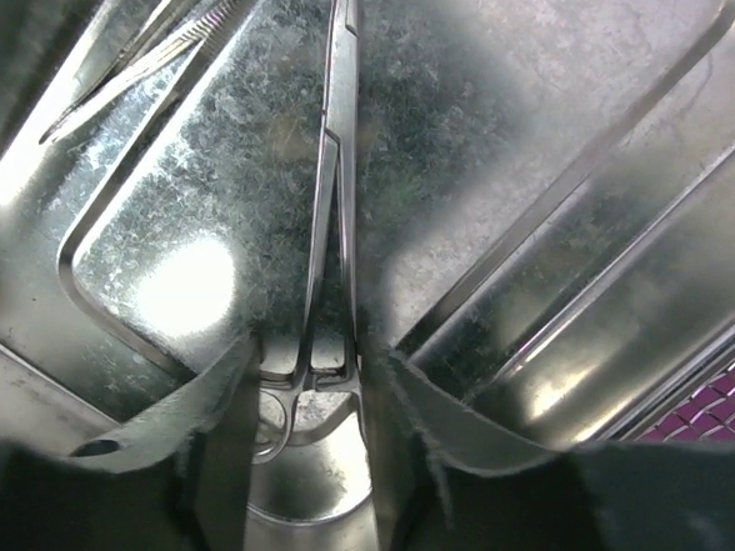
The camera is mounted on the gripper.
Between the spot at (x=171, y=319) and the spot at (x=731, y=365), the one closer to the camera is the spot at (x=731, y=365).
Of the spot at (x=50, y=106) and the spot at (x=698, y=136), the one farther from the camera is the spot at (x=698, y=136).
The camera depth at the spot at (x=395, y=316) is 16 cm.
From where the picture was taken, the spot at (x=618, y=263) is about 16 cm away.
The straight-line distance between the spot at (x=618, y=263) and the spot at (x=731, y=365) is 5 cm.
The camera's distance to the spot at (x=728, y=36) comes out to 14 cm.
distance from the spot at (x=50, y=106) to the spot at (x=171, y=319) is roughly 6 cm
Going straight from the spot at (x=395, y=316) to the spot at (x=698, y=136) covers 9 cm.
